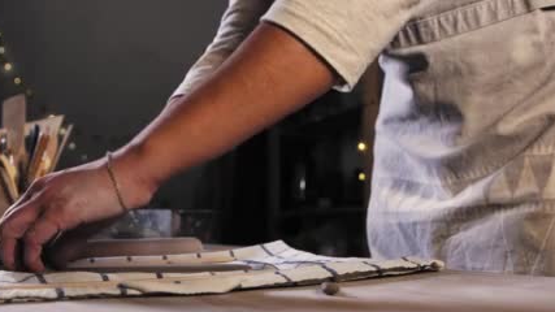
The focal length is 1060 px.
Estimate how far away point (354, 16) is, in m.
1.039
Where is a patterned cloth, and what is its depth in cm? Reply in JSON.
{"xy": [154, 284], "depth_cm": 90.0}
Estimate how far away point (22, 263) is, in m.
1.078
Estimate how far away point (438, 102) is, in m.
1.338
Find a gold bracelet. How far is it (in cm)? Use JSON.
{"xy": [115, 182], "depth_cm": 104.4}
